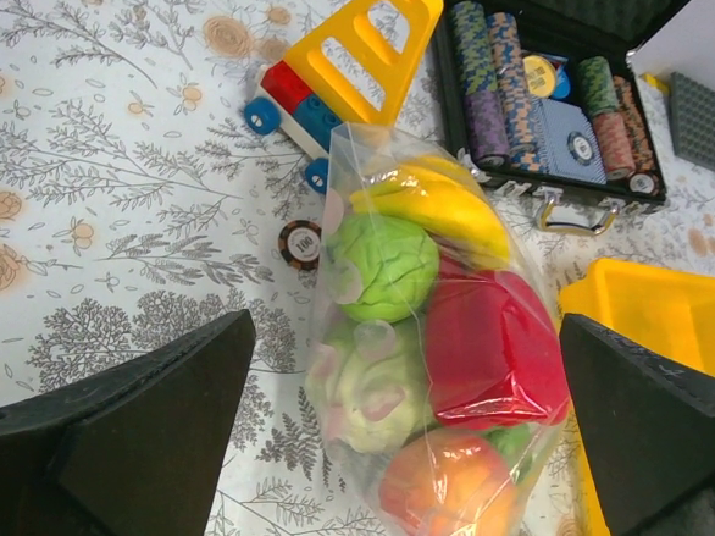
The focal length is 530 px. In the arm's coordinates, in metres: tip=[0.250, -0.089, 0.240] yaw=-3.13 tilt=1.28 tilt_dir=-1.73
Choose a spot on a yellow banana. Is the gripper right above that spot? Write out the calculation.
Yellow banana: at (430, 197)
Going straight down, the gripper lands at: (227, 398)
Gap right in the picture ~ 0.075 m
Gap up in the picture ~ 0.107 m
Picture right, in the arm's axes = (cos(yaw), sin(yaw)) = (cos(-3.13), sin(-3.13)) = (-1.000, -0.012)
Picture up, in the arm's axes = (-sin(yaw), cos(yaw)) = (0.012, -1.000)
Move = gap right * picture right + gap up * picture up = 0.075 * (-1.000, -0.012) + 0.107 * (0.012, -1.000) = (-0.074, -0.108) m
Target = tip + move = (0.250, -0.089) + (-0.074, -0.108) = (0.176, -0.197) m
Distance to move = sqrt((-0.074)**2 + (-0.108)**2) = 0.131 m
Lined up (within 0.02 m)? 0.131 >= 0.02, so no
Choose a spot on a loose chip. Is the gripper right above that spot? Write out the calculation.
Loose chip: at (299, 242)
Going straight down, the gripper lands at: (227, 398)
Gap right in the picture ~ 0.038 m
Gap up in the picture ~ 0.117 m
Picture right, in the arm's axes = (cos(yaw), sin(yaw)) = (cos(-3.13), sin(-3.13)) = (-1.000, -0.012)
Picture up, in the arm's axes = (-sin(yaw), cos(yaw)) = (0.012, -1.000)
Move = gap right * picture right + gap up * picture up = 0.038 * (-1.000, -0.012) + 0.117 * (0.012, -1.000) = (-0.037, -0.117) m
Target = tip + move = (0.250, -0.089) + (-0.037, -0.117) = (0.213, -0.206) m
Distance to move = sqrt((-0.037)**2 + (-0.117)**2) = 0.123 m
Lined up (within 0.02 m)? 0.123 >= 0.02, so no
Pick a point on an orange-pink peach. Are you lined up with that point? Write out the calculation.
Orange-pink peach: at (448, 490)
Going straight down, the gripper lands at: (227, 398)
Gap right in the picture ~ 0.085 m
Gap up in the picture ~ -0.051 m
Picture right, in the arm's axes = (cos(yaw), sin(yaw)) = (cos(-3.13), sin(-3.13)) = (-1.000, -0.012)
Picture up, in the arm's axes = (-sin(yaw), cos(yaw)) = (0.012, -1.000)
Move = gap right * picture right + gap up * picture up = 0.085 * (-1.000, -0.012) + (-0.051) * (0.012, -1.000) = (-0.086, 0.050) m
Target = tip + move = (0.250, -0.089) + (-0.086, 0.050) = (0.164, -0.039) m
Distance to move = sqrt((-0.086)**2 + 0.050**2) = 0.099 m
Lined up (within 0.02 m)? 0.099 >= 0.02, so no
